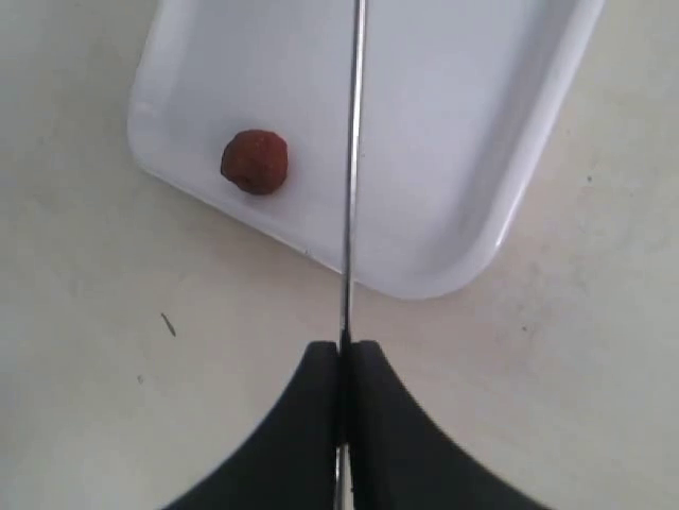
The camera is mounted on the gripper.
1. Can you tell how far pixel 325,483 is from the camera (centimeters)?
Around 7 centimeters
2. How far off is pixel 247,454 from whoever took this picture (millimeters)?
Around 74 millimeters
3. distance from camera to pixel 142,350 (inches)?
Around 10 inches
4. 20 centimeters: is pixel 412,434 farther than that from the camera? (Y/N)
N
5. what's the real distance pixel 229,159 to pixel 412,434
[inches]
Around 5 inches
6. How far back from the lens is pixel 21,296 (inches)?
Around 12 inches
